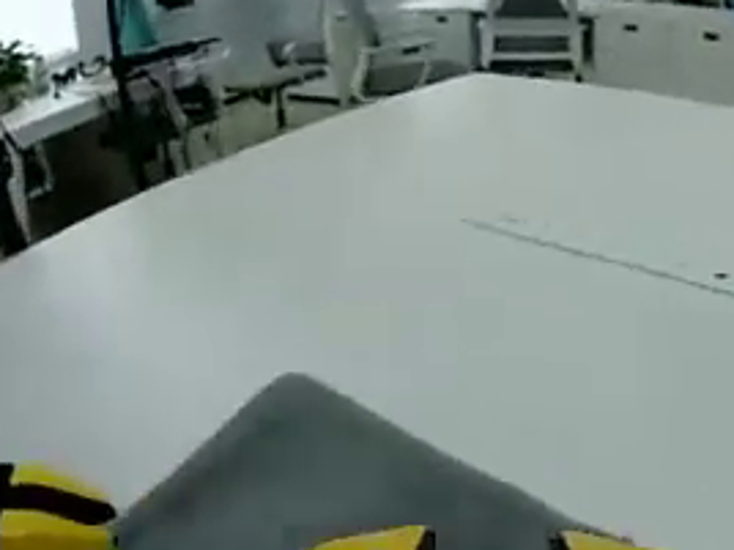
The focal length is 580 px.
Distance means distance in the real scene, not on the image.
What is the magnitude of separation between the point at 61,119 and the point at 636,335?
6.799ft

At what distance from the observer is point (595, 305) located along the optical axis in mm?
390

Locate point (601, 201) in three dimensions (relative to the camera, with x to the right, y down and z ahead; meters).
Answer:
(0.233, -0.075, 0.543)

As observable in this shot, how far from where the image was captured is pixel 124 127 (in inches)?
71.29

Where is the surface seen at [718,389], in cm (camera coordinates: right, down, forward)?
(20.4, 7.0, 29.0)

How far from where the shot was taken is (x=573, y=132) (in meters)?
0.749

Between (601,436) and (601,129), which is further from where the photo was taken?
(601,129)

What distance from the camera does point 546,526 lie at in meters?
0.232

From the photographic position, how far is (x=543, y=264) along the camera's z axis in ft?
1.484

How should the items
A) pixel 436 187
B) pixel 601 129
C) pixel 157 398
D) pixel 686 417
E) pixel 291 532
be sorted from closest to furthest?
pixel 291 532, pixel 686 417, pixel 157 398, pixel 436 187, pixel 601 129

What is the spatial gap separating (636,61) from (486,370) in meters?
2.497

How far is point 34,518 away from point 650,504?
267 mm

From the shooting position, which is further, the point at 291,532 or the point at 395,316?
the point at 395,316

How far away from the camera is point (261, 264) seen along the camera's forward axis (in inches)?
20.59

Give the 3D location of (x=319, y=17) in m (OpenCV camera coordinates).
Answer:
(-0.314, -1.423, 3.008)

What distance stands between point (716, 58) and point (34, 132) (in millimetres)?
2743

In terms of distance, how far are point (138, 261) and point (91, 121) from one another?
6.506ft

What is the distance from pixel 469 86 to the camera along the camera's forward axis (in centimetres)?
108.2

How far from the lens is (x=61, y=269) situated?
1.920 feet

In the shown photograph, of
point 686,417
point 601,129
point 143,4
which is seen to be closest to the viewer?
point 686,417

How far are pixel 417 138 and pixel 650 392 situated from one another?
577mm

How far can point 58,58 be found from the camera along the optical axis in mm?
3340

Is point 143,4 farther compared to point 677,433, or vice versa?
point 143,4
